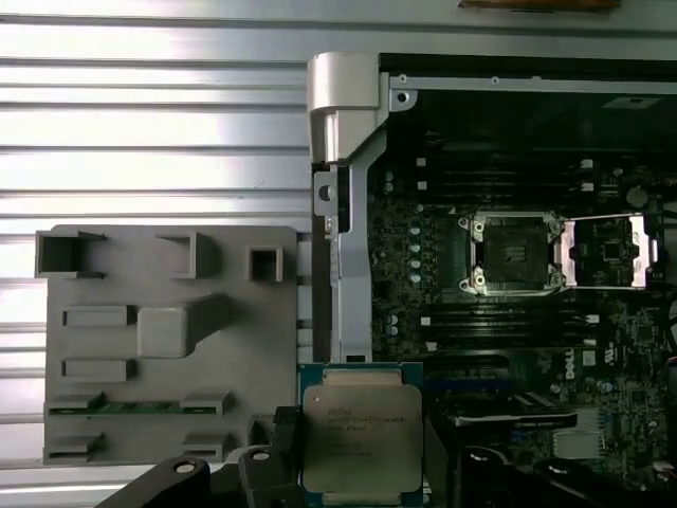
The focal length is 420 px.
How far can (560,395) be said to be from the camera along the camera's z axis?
1.227ft

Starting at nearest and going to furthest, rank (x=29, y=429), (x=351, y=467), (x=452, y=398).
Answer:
(x=351, y=467) → (x=452, y=398) → (x=29, y=429)

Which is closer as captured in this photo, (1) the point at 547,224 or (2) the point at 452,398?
(2) the point at 452,398

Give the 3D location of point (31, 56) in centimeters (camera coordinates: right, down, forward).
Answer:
(-27.8, -18.4, 37.9)

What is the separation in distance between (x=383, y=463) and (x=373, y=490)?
1.0cm

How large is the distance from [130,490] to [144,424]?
31.4 centimetres

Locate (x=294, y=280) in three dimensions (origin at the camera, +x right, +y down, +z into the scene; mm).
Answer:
(-37, 20, 378)

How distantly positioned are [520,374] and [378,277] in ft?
0.508

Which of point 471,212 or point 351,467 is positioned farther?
point 471,212

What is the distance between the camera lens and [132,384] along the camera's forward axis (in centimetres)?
36.7

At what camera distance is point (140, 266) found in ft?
1.216

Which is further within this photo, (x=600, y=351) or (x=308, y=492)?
(x=600, y=351)

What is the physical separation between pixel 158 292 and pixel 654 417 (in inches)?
18.20

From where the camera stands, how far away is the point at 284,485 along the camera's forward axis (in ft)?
0.314

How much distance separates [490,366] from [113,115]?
408 mm

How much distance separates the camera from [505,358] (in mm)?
371

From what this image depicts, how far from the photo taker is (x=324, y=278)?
36.9 cm

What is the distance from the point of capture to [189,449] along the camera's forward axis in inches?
13.66

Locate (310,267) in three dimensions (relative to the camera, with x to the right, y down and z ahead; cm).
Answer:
(-2.4, 0.8, 38.4)

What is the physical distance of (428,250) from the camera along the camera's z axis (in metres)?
0.370

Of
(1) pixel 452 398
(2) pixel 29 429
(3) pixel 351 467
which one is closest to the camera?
(3) pixel 351 467

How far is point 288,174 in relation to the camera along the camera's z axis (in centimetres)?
38.8

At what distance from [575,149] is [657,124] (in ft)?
0.254
